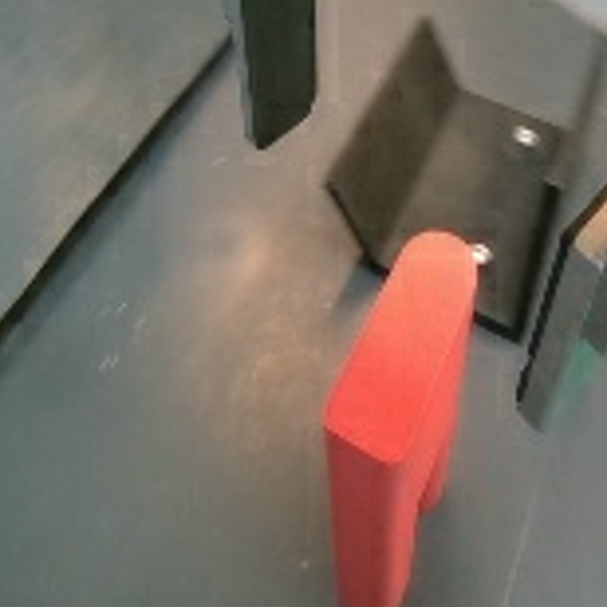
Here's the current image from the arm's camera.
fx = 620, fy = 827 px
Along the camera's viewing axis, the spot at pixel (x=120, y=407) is 29 centimeters out.
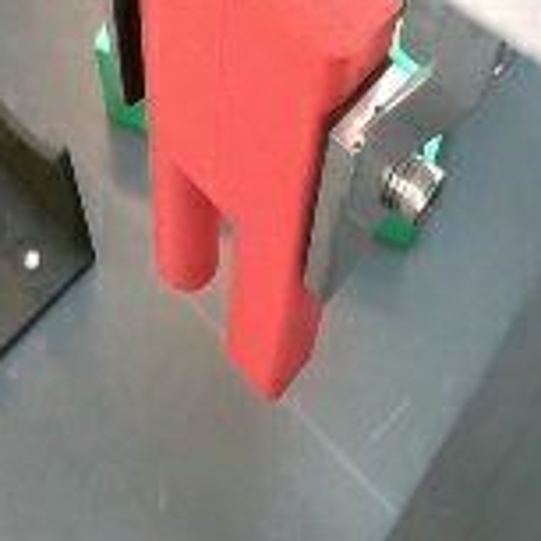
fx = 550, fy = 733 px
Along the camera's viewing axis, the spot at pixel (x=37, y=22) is 46 centimeters out.
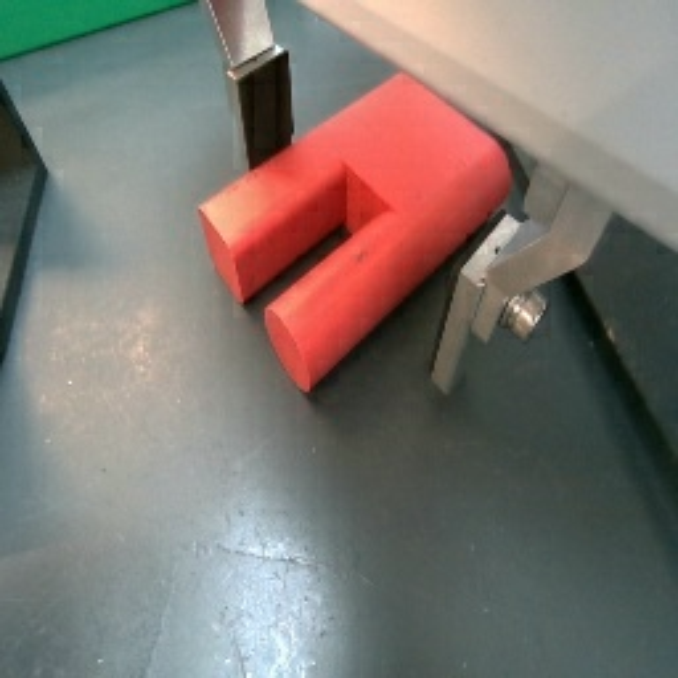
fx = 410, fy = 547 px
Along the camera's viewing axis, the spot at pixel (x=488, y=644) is 10 centimeters out.
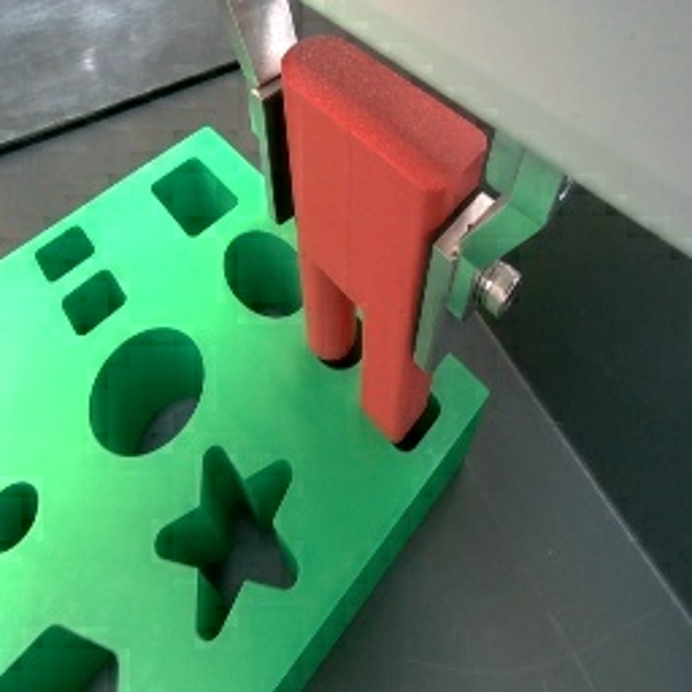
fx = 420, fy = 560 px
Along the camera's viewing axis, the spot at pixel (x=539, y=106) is 7 centimeters out.
